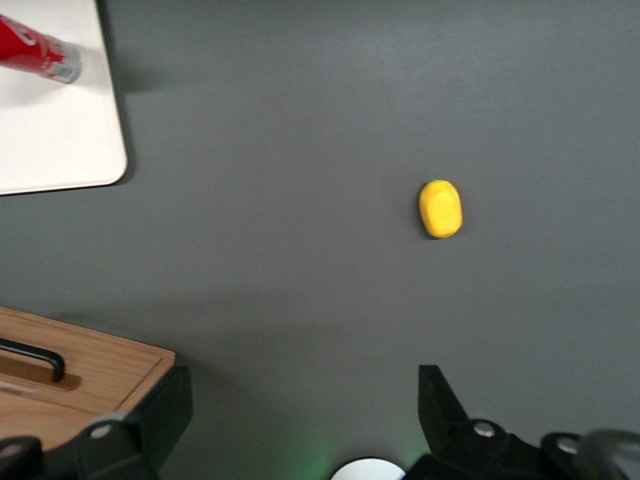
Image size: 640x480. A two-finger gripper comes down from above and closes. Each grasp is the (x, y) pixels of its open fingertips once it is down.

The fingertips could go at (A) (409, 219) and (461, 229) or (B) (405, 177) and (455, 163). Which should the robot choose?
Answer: A

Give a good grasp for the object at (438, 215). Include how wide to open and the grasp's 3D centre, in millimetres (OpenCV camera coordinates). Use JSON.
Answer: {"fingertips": [[412, 213], [461, 202]], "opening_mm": 72, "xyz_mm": [160, -46, 551]}

